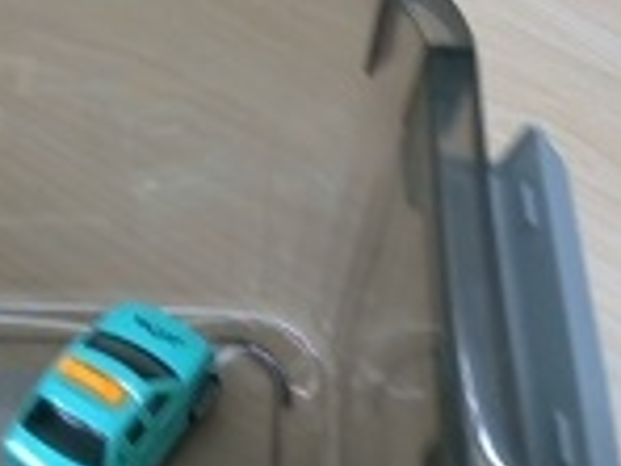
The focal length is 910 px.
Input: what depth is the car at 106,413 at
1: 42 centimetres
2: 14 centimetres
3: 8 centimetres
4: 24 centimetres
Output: 4
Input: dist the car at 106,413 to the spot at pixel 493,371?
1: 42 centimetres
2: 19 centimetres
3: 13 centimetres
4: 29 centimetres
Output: 3
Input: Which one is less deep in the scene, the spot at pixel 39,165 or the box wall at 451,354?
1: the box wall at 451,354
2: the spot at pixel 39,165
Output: 1
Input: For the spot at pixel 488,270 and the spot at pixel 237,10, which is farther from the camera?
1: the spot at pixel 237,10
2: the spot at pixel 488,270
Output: 1
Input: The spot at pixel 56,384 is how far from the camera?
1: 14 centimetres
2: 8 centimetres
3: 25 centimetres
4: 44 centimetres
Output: 3
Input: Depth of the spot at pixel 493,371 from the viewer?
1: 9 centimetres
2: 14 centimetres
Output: 2
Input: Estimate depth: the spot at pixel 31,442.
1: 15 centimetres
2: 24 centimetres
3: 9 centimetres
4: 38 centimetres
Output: 2
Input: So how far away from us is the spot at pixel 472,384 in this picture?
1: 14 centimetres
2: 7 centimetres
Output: 1
